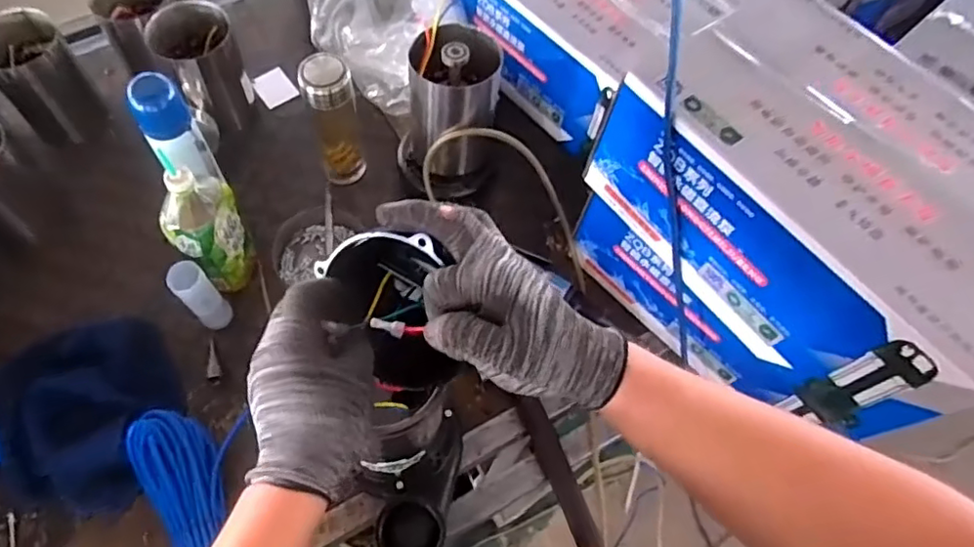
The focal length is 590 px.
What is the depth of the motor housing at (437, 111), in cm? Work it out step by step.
Edges: (457, 23), (441, 199)
Actual size ≈ 25.4 cm
Apparent size = √((457 - 441)² + (199 - 23)²) = 177 px
Depth = focal length · actual size / apparent size = 590 · 25.4 / 177 = 84.7 cm
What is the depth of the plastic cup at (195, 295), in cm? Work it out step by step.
Edges: (173, 264), (225, 327)
Actual size ≈ 10.9 cm
Apparent size = √((225 - 173)² + (327 - 264)²) = 82 px
Depth = focal length · actual size / apparent size = 590 · 10.9 / 82 = 78.4 cm
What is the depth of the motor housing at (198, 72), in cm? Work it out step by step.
Edges: (162, 7), (252, 124)
Actual size ≈ 23.6 cm
Apparent size = √((252 - 162)² + (124 - 7)²) = 148 px
Depth = focal length · actual size / apparent size = 590 · 23.6 / 148 = 94.1 cm
